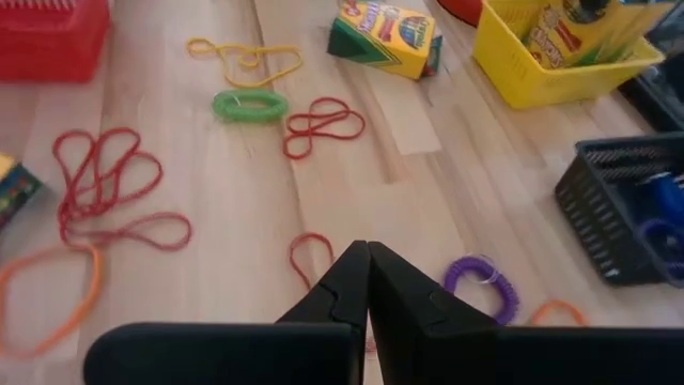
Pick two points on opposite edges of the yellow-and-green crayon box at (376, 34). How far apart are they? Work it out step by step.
True span: about 11.3 cm
Endpoints: (333, 22), (439, 52)
Span in the image = sqrt((439 - 333)^2 + (52 - 22)^2) = 110 px
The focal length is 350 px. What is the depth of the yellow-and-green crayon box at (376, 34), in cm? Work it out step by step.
Distance from the camera = focal length * true span / span in the image = 350 * 11.3 / 110 = 36.0 cm
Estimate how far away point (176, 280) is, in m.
0.22
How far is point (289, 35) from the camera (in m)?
0.36
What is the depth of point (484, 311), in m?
0.24
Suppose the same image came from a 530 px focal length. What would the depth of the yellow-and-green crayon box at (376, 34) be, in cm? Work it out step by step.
Distance from the camera = focal length * true span / span in the image = 530 * 11.3 / 110 = 54.4 cm
